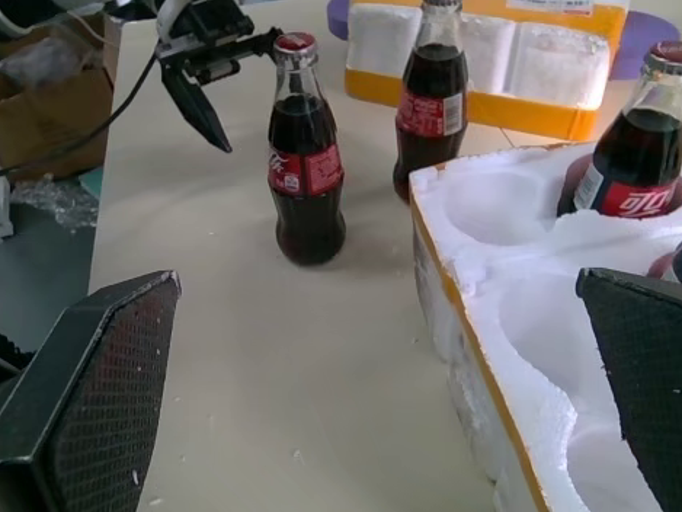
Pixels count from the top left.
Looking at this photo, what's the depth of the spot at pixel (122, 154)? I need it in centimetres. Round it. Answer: The camera is 57 centimetres from the spot at pixel (122, 154).
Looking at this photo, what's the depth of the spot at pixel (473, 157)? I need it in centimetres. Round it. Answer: The camera is 38 centimetres from the spot at pixel (473, 157).
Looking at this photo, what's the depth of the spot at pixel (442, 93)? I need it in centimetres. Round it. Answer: The camera is 42 centimetres from the spot at pixel (442, 93).
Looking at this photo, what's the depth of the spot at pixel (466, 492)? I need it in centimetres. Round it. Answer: The camera is 33 centimetres from the spot at pixel (466, 492).
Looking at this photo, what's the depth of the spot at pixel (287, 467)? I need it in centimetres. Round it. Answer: The camera is 34 centimetres from the spot at pixel (287, 467).
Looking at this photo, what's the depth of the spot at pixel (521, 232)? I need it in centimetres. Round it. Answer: The camera is 36 centimetres from the spot at pixel (521, 232).
